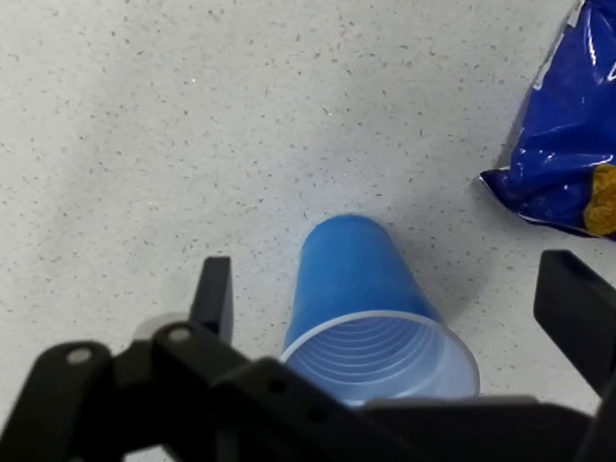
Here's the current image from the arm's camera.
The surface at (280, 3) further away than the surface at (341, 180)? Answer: no
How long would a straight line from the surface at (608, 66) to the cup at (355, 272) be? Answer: about 0.154 m
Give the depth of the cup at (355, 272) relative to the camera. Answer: about 0.275 m
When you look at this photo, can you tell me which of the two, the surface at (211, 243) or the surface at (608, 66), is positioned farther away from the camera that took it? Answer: the surface at (211, 243)
